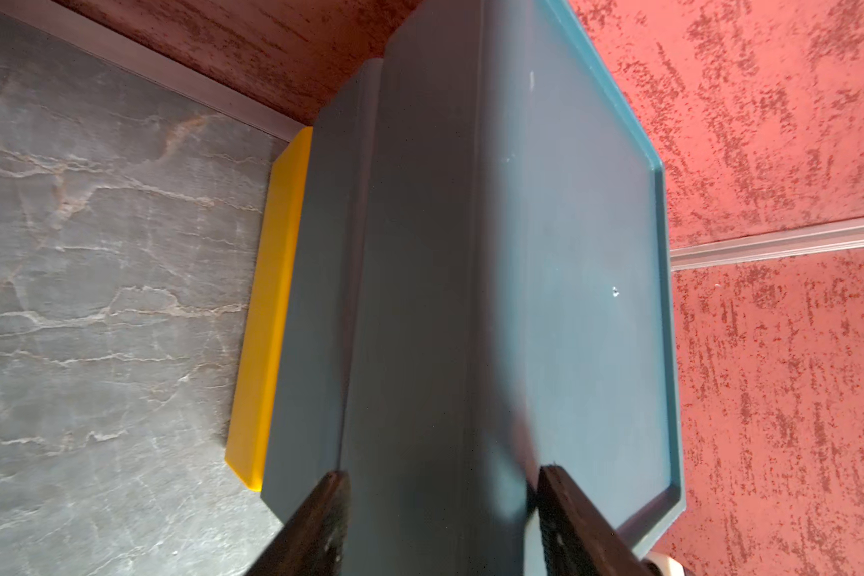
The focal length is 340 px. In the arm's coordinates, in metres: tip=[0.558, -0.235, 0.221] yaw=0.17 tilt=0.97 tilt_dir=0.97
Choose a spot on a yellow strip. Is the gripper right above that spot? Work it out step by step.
Yellow strip: pixel (245, 456)
Where the gripper would land: (444, 483)
Gap right in the picture ≈ -0.005 m
Gap up in the picture ≈ -0.021 m, ignoring height (the point only appears above the landing spot because of the viewpoint)
Picture right, in the arm's axes = (cos(yaw), sin(yaw)) = (cos(0.17), sin(0.17)) = (0.986, 0.169)
Picture up, in the arm's axes = (-sin(yaw), cos(yaw)) = (-0.169, 0.986)
Move = gap right × picture right + gap up × picture up = -0.005 × (0.986, 0.169) + (-0.021) × (-0.169, 0.986) = (-0.001, -0.022) m
Target = tip + move = (0.558, -0.235) + (-0.001, -0.022) = (0.557, -0.257) m
Distance to move = √((-0.001)² + (-0.022)²) = 0.022 m
Lined up (within 0.02 m)? 0.022 ≥ 0.02, so no
